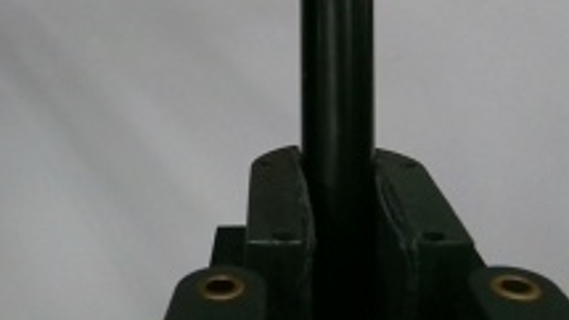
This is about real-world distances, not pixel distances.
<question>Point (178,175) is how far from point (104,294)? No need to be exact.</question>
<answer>6 cm</answer>
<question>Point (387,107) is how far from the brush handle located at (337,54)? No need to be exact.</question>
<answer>19 cm</answer>
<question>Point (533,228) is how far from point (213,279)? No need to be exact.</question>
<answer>19 cm</answer>
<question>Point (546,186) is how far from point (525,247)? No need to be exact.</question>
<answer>4 cm</answer>
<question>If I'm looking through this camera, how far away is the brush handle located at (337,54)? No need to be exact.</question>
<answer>8 cm</answer>
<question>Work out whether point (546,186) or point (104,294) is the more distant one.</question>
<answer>point (546,186)</answer>
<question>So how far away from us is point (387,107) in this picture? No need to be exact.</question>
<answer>27 cm</answer>
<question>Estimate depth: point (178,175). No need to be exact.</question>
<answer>24 cm</answer>
